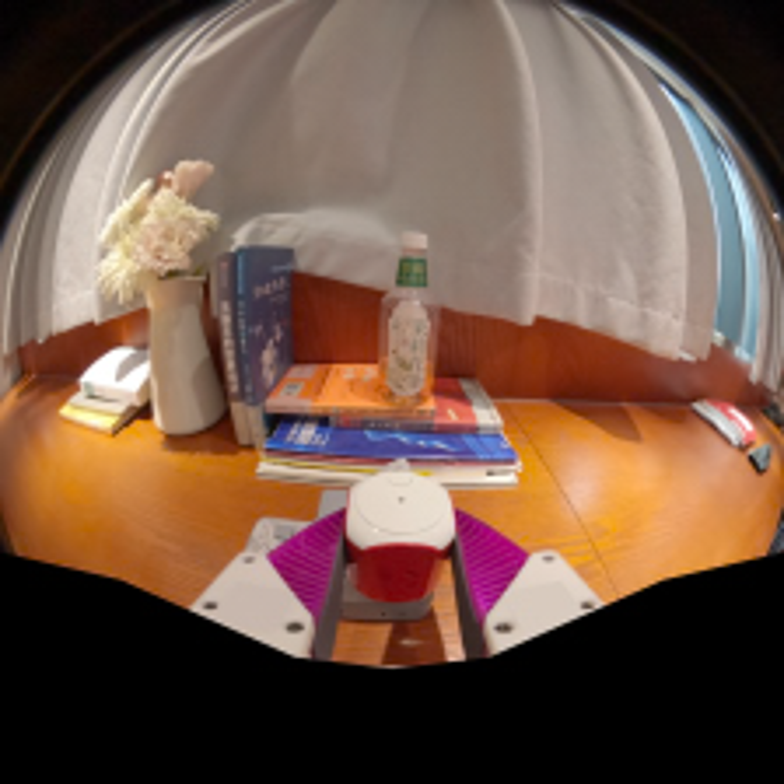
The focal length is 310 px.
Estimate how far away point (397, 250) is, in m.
0.408
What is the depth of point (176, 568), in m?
0.179
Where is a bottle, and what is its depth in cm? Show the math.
Pixel: (411, 313)
Endpoints: (383, 316), (436, 320)
Size in pixels = sqrt((436 - 383)^2 + (320 - 316)^2) = 53 px
Real size ≈ 5.7 cm
Distance from the camera = focal length * real size / size in pixels = 310 * 5.7 / 53 = 33.3 cm
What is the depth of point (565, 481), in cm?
32.1
